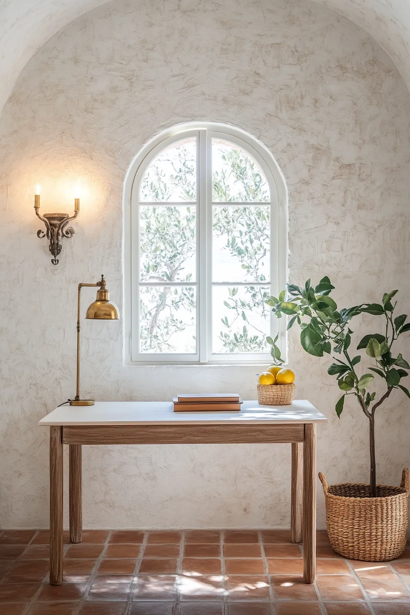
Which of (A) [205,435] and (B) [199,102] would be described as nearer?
(A) [205,435]

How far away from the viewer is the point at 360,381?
126 inches

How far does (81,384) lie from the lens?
3609 millimetres

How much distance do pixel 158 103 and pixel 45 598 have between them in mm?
2717

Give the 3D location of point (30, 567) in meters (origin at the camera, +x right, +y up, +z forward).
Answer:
(-0.88, -1.31, 3.04)

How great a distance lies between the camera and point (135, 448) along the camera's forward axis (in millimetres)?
3605

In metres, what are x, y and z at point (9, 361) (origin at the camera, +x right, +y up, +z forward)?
(-1.17, -0.32, 3.61)

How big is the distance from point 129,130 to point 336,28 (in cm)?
139

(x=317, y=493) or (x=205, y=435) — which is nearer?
(x=205, y=435)

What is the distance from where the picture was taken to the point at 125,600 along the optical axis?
269cm

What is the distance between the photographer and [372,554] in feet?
10.3

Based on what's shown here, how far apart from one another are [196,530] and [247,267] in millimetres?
1618

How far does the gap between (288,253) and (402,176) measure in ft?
2.71

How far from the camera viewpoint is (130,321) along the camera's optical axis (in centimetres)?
370

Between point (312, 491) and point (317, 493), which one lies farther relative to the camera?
point (317, 493)

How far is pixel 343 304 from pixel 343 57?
1.48 m

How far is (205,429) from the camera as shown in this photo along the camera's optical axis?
2.85 metres

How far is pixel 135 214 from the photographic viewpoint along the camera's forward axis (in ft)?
12.2

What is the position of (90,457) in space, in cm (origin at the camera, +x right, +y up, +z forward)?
(-69, -90, 361)

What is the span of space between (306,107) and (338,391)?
67.5 inches

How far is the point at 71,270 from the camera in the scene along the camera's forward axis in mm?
3611
